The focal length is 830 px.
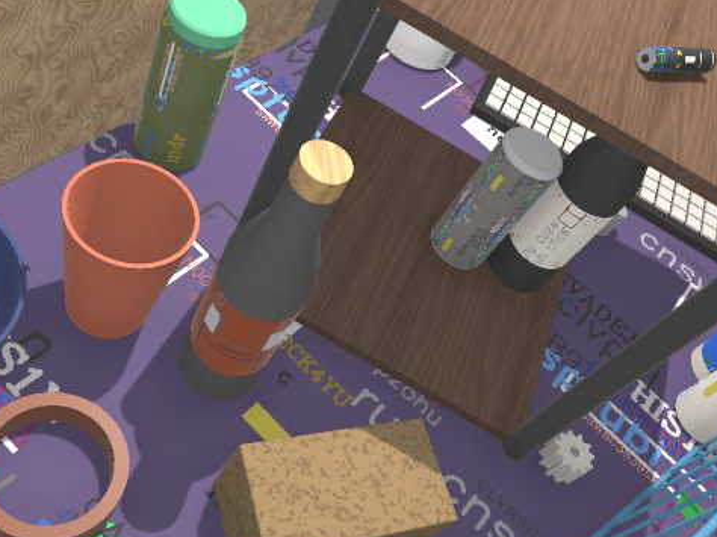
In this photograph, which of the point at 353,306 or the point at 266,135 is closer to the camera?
the point at 353,306

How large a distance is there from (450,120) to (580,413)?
14.90 inches

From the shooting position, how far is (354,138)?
77.6 cm

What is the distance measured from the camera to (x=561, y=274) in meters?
0.78

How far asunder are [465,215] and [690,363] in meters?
0.28

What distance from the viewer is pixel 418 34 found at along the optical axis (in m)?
0.85

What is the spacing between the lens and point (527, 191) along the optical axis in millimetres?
646

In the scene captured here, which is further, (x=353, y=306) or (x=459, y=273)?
(x=459, y=273)

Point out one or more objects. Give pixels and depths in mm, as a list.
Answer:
- gear (566, 457): 647 mm
- bottle (263, 279): 473 mm
- battery (675, 59): 472 mm
- jar (188, 74): 594 mm

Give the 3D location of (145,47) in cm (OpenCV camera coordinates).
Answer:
(-32.1, -33.4, 123.2)

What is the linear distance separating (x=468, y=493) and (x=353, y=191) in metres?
0.28

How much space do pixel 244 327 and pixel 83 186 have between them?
13.9cm

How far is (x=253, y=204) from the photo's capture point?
558 millimetres

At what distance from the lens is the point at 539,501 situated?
643 millimetres

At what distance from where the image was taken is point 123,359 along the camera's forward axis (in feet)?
1.89

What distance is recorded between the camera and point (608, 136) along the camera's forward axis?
44.0cm

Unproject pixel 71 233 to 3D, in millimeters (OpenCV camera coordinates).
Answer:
(-171, -21, 485)
